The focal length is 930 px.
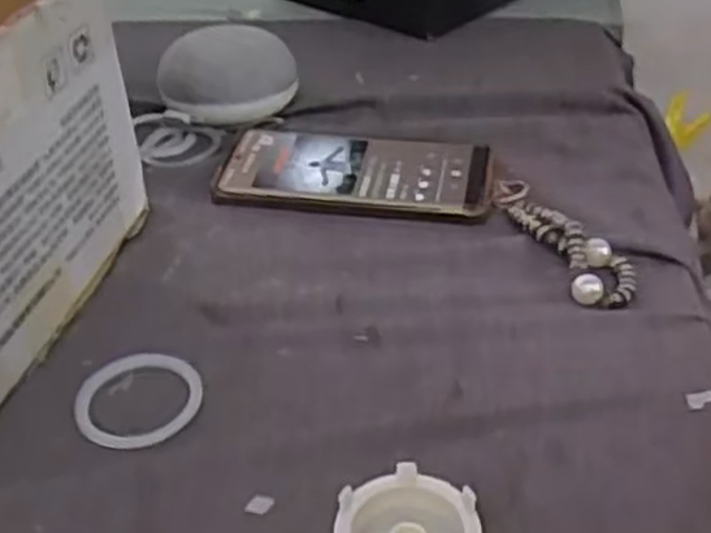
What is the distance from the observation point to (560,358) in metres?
0.45

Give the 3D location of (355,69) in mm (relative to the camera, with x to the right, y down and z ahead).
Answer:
(0, -148, 697)

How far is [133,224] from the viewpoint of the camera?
0.53 m

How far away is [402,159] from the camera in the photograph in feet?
1.90

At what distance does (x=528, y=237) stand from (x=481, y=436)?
15.0 cm

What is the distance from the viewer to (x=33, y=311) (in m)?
0.45

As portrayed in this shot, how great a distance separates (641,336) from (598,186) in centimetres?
13.3

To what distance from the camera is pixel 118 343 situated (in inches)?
18.24

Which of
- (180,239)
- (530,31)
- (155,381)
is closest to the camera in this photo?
(155,381)

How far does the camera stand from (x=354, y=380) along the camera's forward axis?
44.3cm

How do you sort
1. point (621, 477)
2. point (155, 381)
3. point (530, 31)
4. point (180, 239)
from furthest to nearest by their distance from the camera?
point (530, 31) > point (180, 239) > point (155, 381) > point (621, 477)

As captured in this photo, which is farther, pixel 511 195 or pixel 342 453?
pixel 511 195

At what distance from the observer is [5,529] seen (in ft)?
1.21

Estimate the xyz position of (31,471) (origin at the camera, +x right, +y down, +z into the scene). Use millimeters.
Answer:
(-139, 88, 396)

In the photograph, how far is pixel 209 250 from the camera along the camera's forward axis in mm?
529

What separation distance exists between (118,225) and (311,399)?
170 millimetres

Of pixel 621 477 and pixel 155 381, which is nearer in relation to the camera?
pixel 621 477

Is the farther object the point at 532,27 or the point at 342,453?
the point at 532,27

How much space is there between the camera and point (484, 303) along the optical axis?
18.83 inches

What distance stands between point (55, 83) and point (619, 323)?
0.978ft

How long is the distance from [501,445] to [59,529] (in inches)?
7.39

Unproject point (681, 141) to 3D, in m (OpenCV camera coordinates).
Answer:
(0.245, -0.094, 0.700)
